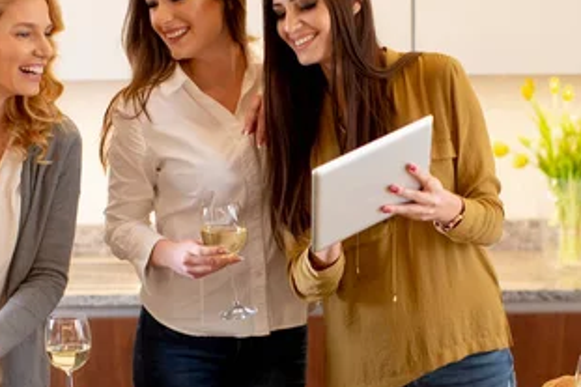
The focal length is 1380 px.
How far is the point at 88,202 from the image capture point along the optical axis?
441 centimetres

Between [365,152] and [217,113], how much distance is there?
685mm

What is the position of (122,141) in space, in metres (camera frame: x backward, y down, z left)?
(-2.86, -0.11, 0.35)

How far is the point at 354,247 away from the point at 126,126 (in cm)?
56

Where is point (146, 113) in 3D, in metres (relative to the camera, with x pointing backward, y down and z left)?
(-2.86, -0.17, 0.30)

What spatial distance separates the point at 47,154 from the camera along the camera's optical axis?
2702 mm

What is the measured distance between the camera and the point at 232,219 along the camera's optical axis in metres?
2.54

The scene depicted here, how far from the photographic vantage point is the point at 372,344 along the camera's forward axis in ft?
8.59

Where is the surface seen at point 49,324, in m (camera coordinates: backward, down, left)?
(-2.21, 0.21, 0.39)

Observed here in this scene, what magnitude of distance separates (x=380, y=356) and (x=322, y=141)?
0.43 meters

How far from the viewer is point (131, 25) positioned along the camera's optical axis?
2.85 metres

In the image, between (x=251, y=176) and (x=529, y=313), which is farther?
(x=529, y=313)

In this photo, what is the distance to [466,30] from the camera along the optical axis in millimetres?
3943

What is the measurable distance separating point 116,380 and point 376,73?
154 cm

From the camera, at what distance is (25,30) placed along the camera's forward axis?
8.79 feet

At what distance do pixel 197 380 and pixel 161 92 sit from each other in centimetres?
60

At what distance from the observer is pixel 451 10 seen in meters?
3.94

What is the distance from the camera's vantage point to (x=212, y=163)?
2.81 meters

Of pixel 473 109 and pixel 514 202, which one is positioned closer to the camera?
pixel 473 109

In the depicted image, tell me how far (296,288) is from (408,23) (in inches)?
60.4

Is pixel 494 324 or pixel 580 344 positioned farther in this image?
pixel 580 344
